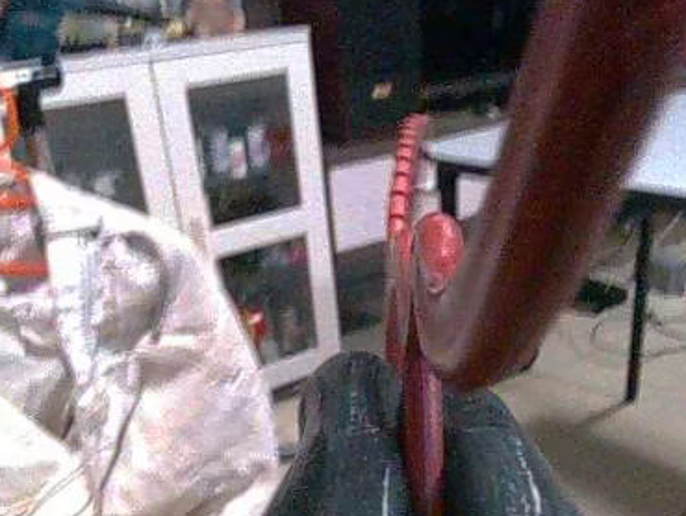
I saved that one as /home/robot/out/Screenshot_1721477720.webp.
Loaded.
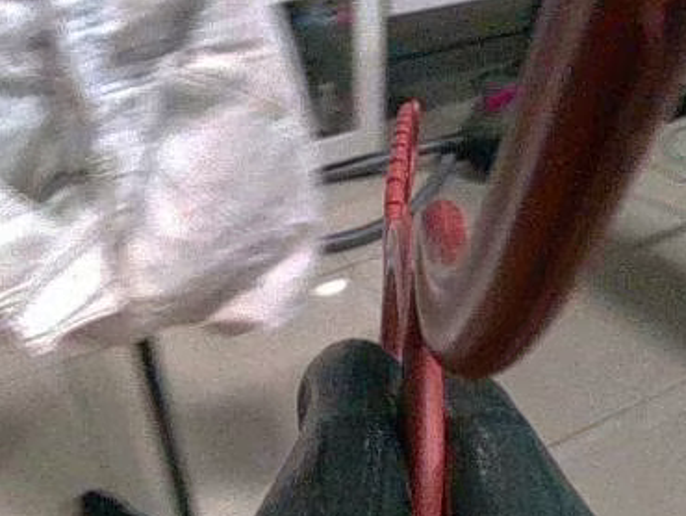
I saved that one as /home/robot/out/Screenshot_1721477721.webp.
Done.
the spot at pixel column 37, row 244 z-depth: 19.5 in
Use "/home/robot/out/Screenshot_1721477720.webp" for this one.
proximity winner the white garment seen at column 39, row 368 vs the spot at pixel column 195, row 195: The white garment seen at column 39, row 368
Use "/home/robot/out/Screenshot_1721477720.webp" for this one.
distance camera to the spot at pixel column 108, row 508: 25.1 in
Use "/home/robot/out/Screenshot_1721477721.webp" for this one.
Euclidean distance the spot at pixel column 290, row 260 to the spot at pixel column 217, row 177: 4.1 in
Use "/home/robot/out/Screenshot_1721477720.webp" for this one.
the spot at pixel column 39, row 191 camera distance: 25.0 in
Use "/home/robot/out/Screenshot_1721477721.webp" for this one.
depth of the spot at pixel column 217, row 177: 21.0 in
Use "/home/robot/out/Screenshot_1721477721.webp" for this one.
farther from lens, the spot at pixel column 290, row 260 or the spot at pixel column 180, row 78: The spot at pixel column 290, row 260
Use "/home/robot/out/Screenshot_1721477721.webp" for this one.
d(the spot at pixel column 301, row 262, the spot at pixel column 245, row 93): 5.7 in
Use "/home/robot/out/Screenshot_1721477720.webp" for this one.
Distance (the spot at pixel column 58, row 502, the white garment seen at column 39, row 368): 4.6 in
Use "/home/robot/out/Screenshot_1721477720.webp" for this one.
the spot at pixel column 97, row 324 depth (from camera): 25.4 in
